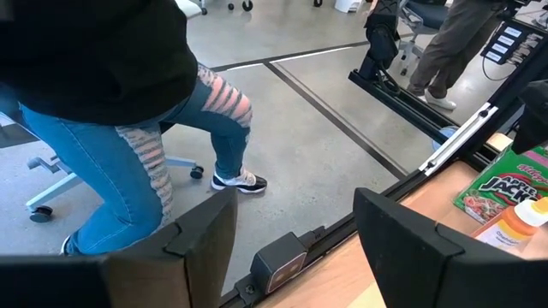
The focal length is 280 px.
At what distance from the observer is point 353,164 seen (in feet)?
5.609

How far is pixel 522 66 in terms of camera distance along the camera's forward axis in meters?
0.403

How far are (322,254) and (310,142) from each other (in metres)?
1.486

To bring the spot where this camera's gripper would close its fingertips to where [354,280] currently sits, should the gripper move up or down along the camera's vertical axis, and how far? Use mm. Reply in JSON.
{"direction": "down", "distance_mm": 124}

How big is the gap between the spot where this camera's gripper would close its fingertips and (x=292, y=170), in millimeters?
1484

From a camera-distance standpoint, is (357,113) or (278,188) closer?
(278,188)

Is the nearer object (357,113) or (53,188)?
(53,188)

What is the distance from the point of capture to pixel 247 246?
4.003ft

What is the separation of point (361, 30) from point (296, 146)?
261.5 centimetres

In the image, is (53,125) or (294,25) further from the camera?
(294,25)

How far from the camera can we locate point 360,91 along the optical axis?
2.390 metres

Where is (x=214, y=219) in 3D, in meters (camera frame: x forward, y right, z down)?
(0.077, -0.016, 0.018)

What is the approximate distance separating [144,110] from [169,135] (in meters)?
1.157

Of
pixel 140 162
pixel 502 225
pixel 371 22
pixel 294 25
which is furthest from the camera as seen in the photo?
pixel 294 25

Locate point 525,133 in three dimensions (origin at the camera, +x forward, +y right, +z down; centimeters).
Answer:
(30.8, 28.2, -2.2)

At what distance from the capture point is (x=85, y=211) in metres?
1.182

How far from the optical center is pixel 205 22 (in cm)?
293.3

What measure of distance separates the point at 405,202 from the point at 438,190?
75 mm

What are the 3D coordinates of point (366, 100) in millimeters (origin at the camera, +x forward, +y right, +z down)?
(2294, 771, -432)

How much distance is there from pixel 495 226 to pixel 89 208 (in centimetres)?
137.4

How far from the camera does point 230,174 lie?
127.0 centimetres

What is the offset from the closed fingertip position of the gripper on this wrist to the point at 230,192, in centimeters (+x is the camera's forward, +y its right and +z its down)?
(-1.1, -2.5, -0.4)

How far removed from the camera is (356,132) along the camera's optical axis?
1955 mm

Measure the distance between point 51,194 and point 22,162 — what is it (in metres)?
0.390

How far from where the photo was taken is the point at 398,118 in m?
2.177

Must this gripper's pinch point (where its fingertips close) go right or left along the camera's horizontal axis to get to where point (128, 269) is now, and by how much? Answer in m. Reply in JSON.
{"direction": "left", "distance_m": 0.031}

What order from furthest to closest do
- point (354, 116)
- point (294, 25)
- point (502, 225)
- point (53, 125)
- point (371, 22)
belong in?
point (294, 25) > point (354, 116) > point (371, 22) > point (53, 125) > point (502, 225)
